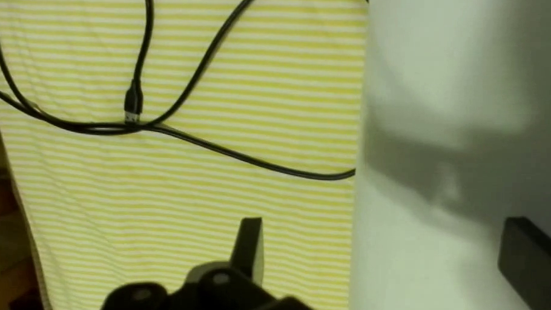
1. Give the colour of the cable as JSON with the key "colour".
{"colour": "black"}
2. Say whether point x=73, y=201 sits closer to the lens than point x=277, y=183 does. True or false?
false
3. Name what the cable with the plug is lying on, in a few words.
A striped cloth
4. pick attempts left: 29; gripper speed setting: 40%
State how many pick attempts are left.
There are 29 pick attempts left.
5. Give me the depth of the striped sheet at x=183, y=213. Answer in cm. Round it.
That's 42 cm.
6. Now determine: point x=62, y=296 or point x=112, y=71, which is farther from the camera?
That would be point x=62, y=296.
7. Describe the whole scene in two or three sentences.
A yellow and white striped cloth covers the left and middle of the view, with a thin black cable looped across its upper part. A plain pale surface with soft shadows fills the right side. Dark gripper parts show along the bottom and at the right edge.
